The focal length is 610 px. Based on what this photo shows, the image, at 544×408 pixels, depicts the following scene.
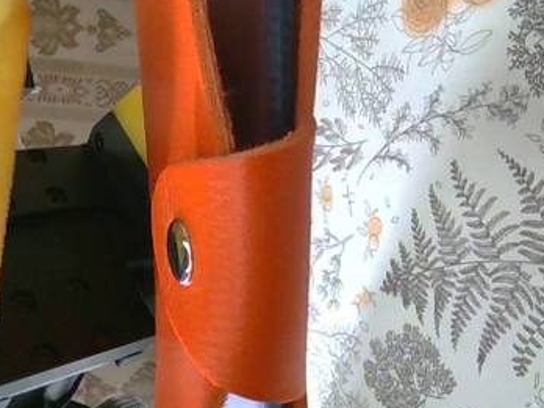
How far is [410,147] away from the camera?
1.135 feet

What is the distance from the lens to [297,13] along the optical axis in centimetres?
8.4

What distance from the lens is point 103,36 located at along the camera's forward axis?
689 mm

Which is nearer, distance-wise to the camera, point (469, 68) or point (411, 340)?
point (469, 68)

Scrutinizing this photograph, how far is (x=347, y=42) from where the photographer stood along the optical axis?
0.41 metres

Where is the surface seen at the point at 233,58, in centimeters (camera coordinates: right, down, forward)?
(-0.6, -2.1, 9.0)

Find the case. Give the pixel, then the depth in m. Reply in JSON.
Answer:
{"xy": [232, 261], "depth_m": 0.080}

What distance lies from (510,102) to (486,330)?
4.09 inches

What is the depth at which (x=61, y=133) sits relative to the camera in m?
0.67

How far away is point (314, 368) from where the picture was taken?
1.405 feet

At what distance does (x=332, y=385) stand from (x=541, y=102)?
0.22m

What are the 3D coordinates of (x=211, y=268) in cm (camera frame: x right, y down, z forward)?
(-0.8, 0.9, 8.2)

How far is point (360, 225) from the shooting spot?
386 millimetres

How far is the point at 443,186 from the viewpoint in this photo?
1.057 ft

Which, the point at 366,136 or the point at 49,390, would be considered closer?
the point at 49,390

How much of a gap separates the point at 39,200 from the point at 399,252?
23.3 centimetres

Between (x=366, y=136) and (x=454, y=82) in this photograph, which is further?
(x=366, y=136)
